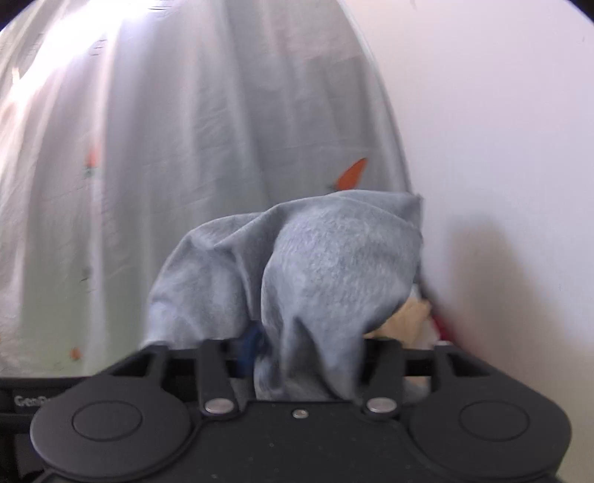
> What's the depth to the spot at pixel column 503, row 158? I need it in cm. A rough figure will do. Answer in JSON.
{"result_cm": 17}
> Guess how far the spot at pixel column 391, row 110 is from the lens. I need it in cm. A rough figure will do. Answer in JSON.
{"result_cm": 32}
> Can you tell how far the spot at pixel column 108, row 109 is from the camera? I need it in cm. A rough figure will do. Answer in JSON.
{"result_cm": 25}
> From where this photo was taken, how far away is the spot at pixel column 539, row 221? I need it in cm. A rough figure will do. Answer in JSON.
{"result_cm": 15}
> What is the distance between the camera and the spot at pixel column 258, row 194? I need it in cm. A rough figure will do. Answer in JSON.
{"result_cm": 35}
